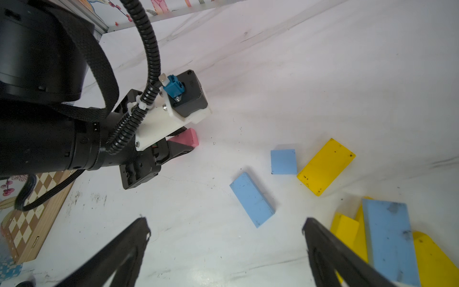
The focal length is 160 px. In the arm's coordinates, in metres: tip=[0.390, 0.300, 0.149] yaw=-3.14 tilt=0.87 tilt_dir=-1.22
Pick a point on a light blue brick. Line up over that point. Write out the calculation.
Light blue brick: pixel (252, 199)
Spot straight below the gripper: (260, 212)
Gap right in the image ≈ -0.010 m
Gap up in the image ≈ 0.015 m
Image right, in the arm's axes = (cos(yaw), sin(yaw)) = (cos(-3.14), sin(-3.14)) = (-1.000, -0.002)
Image up, in the arm's axes = (-sin(yaw), cos(yaw)) = (0.002, -1.000)
Move = gap right * image right + gap up * image up = -0.010 * (-1.000, -0.002) + 0.015 * (0.002, -1.000) = (0.010, -0.015) m
New position = tip + move = (0.390, 0.300) + (0.010, -0.015) = (0.400, 0.285) m
Length of the move = sqrt(0.010^2 + (-0.015)^2) = 0.018 m
Lined up before the move (within 0.02 m)? 0.018 < 0.02, so yes
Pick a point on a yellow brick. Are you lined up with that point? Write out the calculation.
Yellow brick: pixel (325, 166)
Spot straight below the gripper: (260, 212)
Gap right in the image ≈ 0.078 m
Gap up in the image ≈ 0.050 m
Image right, in the arm's axes = (cos(yaw), sin(yaw)) = (cos(-3.14), sin(-3.14)) = (-1.000, -0.002)
Image up, in the arm's axes = (-sin(yaw), cos(yaw)) = (0.002, -1.000)
Move = gap right * image right + gap up * image up = 0.078 * (-1.000, -0.002) + 0.050 * (0.002, -1.000) = (-0.078, -0.050) m
New position = tip + move = (0.390, 0.300) + (-0.078, -0.050) = (0.312, 0.250) m
Length of the move = sqrt((-0.078)^2 + (-0.050)^2) = 0.093 m
Lined up (within 0.02 m)? 0.093 >= 0.02, so no
